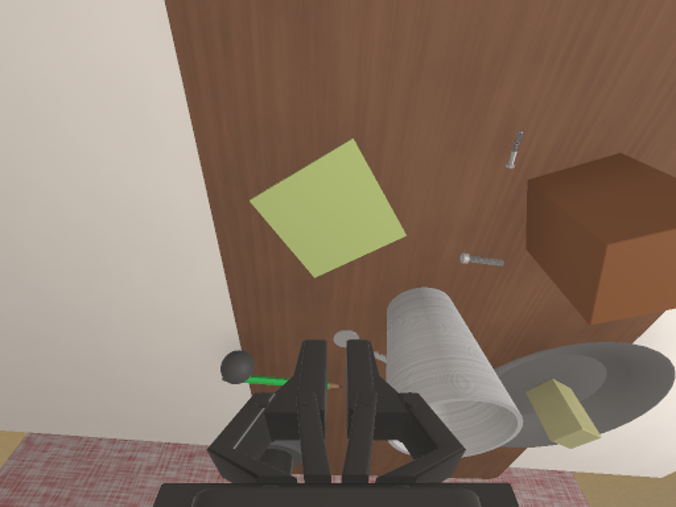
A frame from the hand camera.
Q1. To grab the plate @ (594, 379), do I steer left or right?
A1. right

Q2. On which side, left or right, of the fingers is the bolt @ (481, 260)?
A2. right

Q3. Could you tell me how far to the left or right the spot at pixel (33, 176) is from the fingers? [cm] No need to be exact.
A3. left: 19cm

